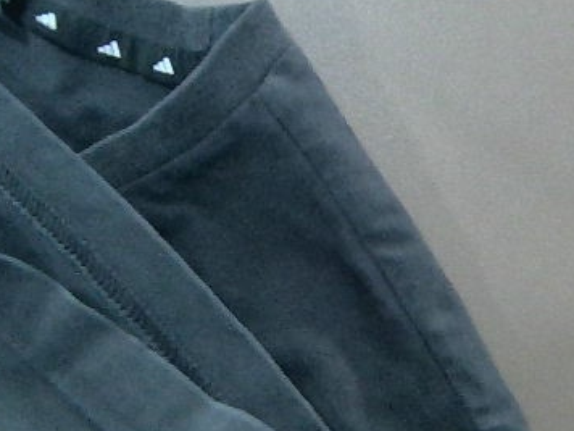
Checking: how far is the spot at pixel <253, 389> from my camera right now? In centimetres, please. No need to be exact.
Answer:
About 20 centimetres
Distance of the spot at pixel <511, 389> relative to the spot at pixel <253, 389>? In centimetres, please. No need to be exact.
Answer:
About 7 centimetres
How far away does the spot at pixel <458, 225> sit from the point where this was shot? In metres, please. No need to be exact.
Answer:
About 0.20 metres
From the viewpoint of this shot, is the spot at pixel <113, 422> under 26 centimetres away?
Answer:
Yes
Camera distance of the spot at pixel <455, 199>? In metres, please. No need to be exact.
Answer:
About 0.20 metres
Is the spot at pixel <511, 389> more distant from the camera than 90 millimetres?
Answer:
Yes
